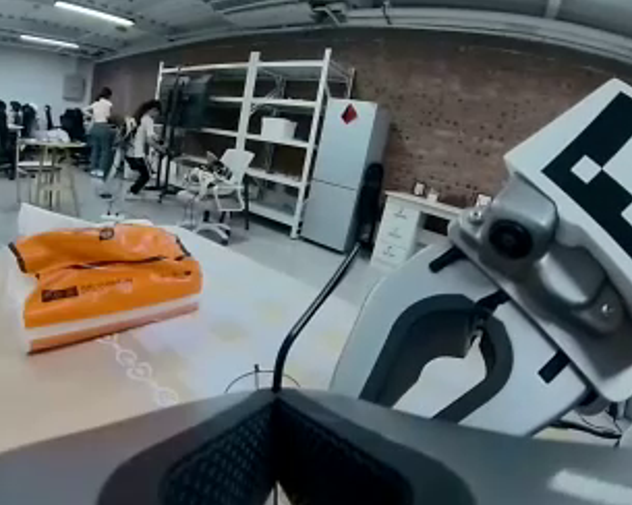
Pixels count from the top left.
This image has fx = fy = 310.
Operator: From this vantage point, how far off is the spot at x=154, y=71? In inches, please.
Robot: Roughly 182.0 inches from the viewpoint.
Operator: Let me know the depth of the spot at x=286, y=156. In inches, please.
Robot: About 142.9 inches.
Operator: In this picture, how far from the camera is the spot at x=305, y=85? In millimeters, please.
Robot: Around 3558 millimeters.
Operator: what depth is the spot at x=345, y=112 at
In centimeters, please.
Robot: Around 293.0 centimeters.
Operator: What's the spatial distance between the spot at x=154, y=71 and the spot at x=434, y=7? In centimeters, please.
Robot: I'd say 465.8 centimeters.
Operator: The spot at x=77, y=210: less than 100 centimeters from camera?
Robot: No.
